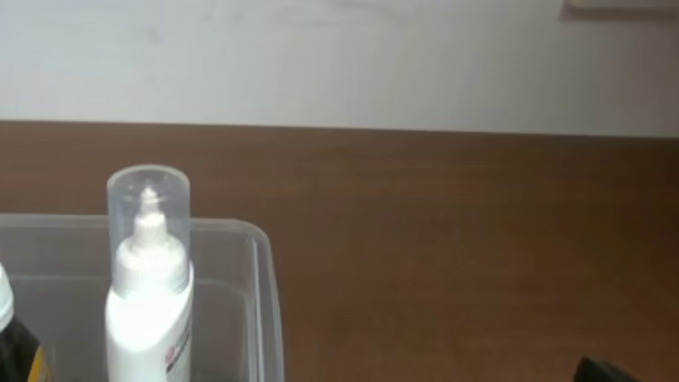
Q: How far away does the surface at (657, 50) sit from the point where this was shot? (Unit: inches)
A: about 25.3 in
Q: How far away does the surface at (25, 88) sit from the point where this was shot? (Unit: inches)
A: about 22.4 in
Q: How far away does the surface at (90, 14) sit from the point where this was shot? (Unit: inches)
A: about 21.4 in
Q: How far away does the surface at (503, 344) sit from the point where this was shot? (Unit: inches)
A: about 14.4 in
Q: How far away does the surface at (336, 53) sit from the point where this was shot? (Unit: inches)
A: about 23.4 in
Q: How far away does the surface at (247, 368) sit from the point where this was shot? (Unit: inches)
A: about 8.7 in
